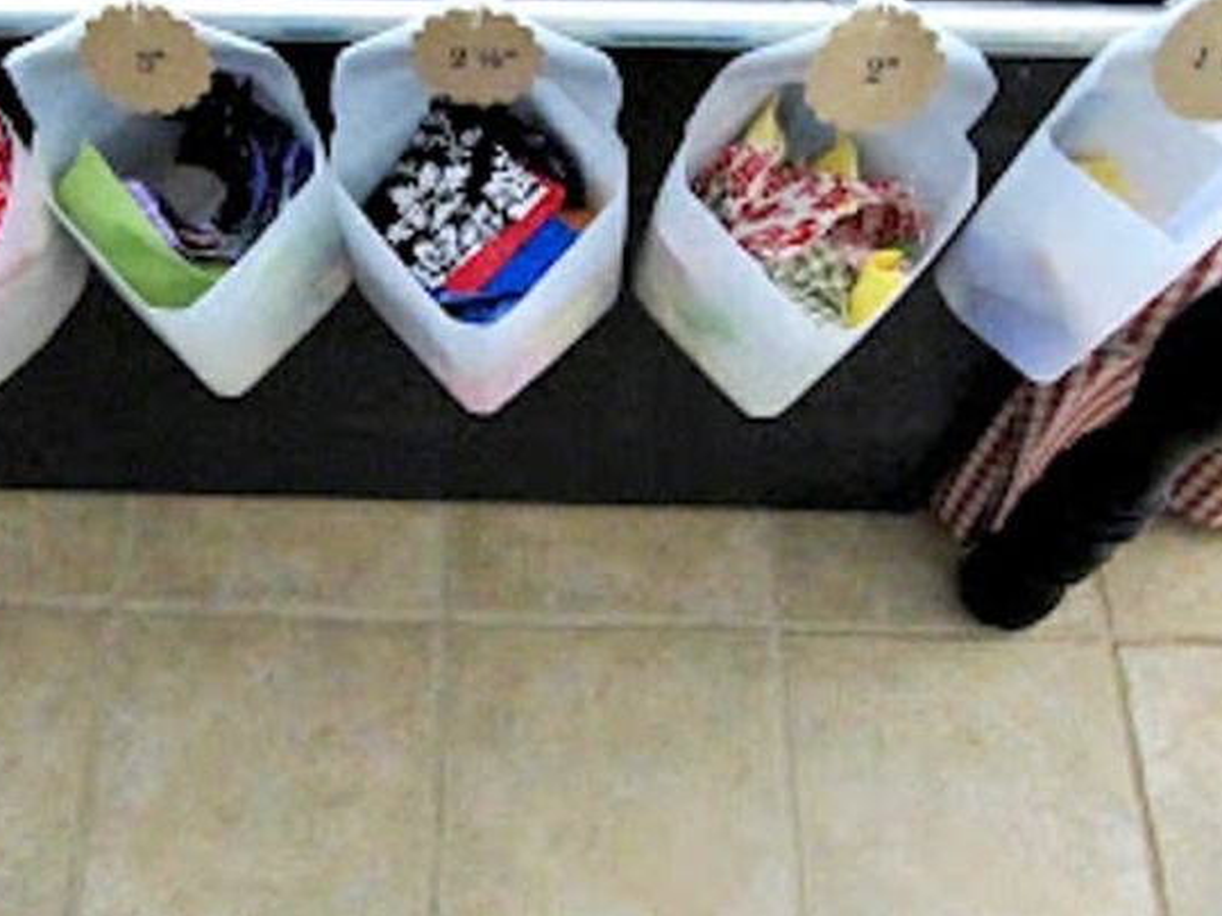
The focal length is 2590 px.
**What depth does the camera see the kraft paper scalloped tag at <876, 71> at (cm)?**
Maybe 108.6 cm.

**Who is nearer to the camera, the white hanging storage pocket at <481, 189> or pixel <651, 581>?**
The white hanging storage pocket at <481, 189>, by the look of it.

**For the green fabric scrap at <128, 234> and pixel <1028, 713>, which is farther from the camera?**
That would be pixel <1028, 713>.

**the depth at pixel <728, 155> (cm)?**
Roughly 118.6 cm.

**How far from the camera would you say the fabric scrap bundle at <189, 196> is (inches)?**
49.0 in or so.

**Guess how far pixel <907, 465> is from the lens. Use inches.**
Estimated at 63.0 in.

